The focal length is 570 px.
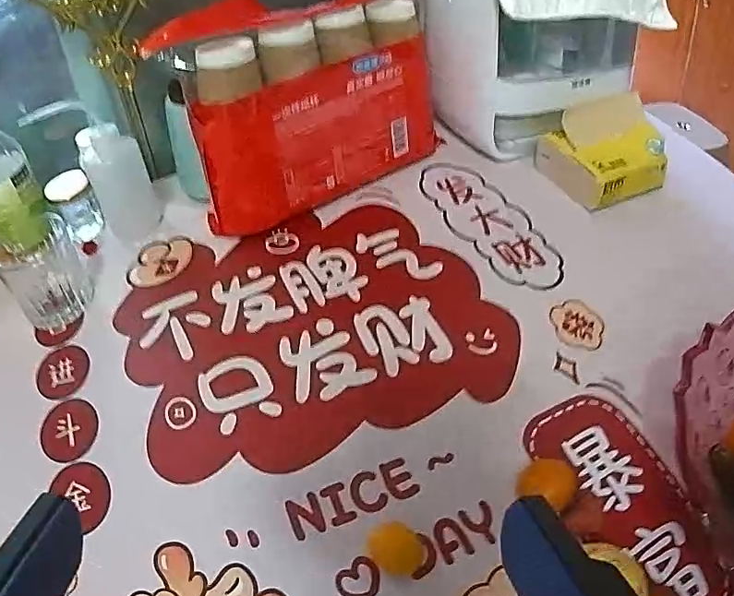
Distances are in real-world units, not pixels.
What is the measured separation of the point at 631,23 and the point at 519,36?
183mm

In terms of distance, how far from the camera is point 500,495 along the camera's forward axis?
0.369 metres

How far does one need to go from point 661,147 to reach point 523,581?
62.6cm

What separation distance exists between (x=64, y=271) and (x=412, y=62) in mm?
415

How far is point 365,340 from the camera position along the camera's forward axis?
469 millimetres

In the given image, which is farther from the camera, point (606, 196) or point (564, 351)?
point (606, 196)

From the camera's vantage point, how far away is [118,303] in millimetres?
509

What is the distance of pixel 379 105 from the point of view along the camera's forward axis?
1.872ft

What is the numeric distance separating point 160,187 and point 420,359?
1.290ft

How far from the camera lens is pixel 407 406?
42.2 cm

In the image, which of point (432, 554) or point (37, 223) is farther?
point (37, 223)

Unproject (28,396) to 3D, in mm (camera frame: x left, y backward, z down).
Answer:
(297, -431, 83)

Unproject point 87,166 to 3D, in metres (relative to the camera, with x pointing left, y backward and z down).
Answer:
(0.278, -0.515, -0.139)

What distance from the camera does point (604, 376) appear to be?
1.431 feet

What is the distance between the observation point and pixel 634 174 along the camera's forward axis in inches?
22.71

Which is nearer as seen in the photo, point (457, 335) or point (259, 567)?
point (259, 567)

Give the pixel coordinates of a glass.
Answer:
[47, 289]

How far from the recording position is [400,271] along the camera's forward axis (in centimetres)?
52.6
